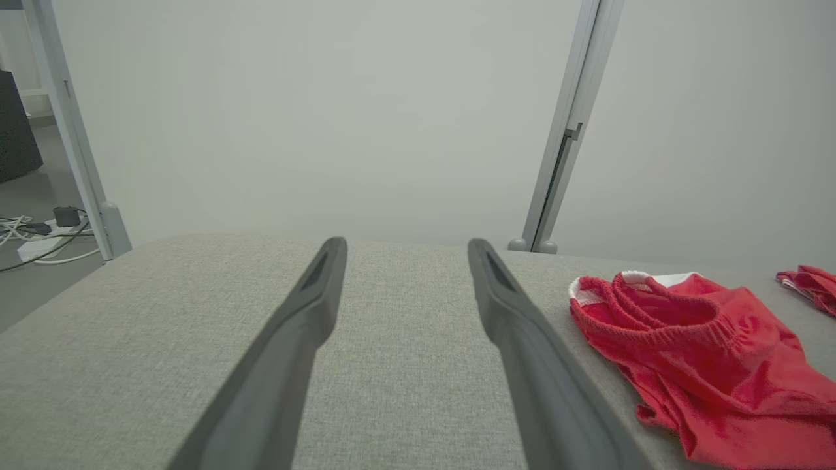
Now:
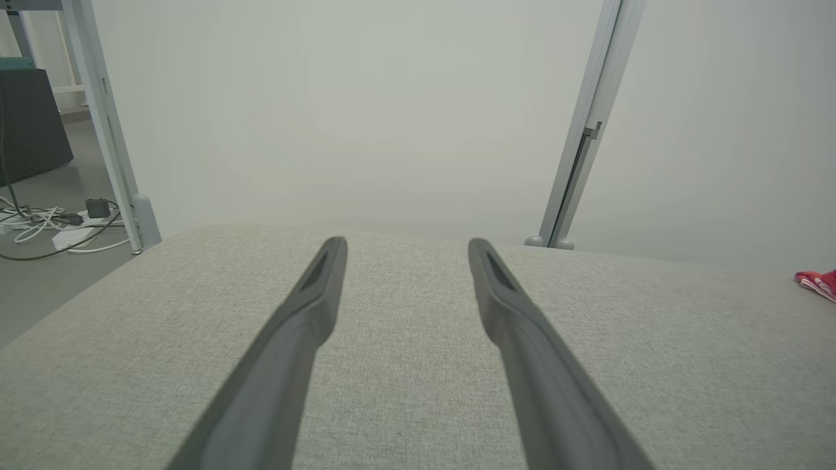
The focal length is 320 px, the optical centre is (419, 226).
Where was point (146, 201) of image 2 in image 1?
[114, 209]
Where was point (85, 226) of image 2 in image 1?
[53, 235]
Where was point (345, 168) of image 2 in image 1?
[323, 172]
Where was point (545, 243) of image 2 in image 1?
[528, 245]
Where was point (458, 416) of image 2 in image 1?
[431, 446]
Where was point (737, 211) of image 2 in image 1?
[717, 210]
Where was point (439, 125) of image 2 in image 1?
[418, 127]
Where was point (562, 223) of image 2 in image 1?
[545, 225]
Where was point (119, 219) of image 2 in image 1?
[88, 228]
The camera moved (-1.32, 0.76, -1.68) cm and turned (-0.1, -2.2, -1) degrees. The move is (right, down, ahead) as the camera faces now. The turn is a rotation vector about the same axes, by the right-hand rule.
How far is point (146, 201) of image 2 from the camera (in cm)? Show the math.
Same point in image 1: (114, 209)
Lens distortion: too large to triangulate
Depth: about 75.1 cm
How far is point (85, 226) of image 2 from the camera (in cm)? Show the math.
Same point in image 1: (53, 235)
Lens distortion: too large to triangulate
Depth: about 98.3 cm
